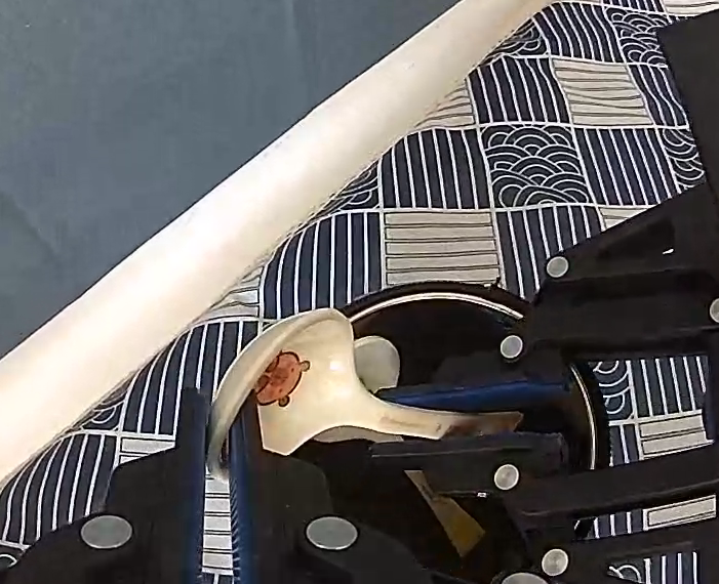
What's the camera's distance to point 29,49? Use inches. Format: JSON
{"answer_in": 9.2}
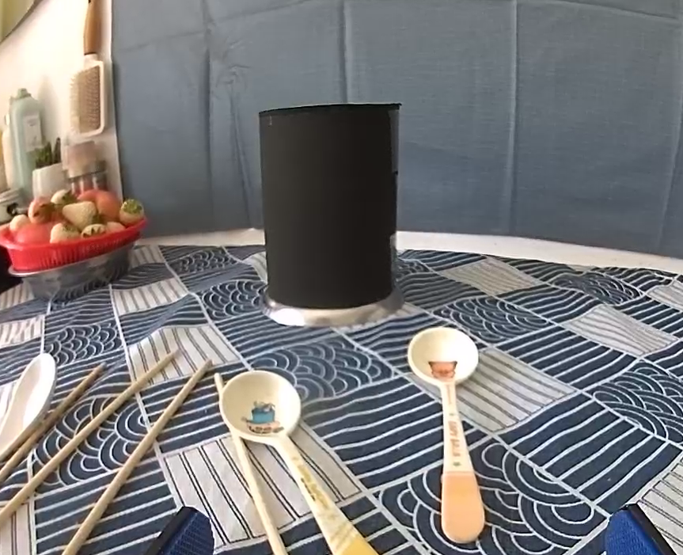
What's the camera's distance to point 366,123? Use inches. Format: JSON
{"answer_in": 13.0}
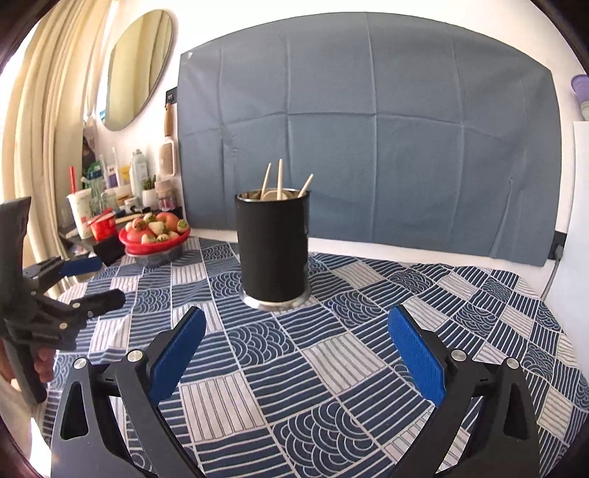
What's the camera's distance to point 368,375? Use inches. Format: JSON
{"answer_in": 8.3}
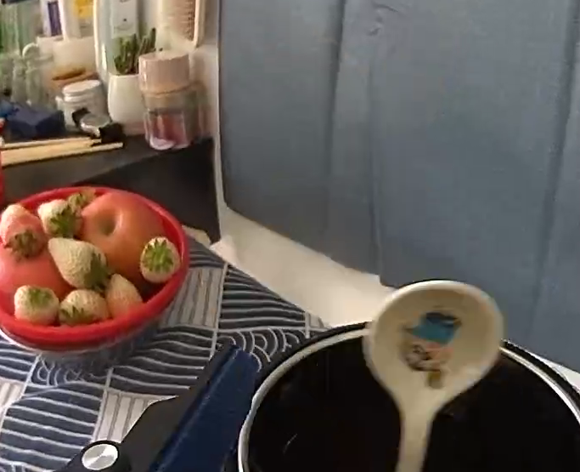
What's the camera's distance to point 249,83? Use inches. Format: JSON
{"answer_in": 20.2}
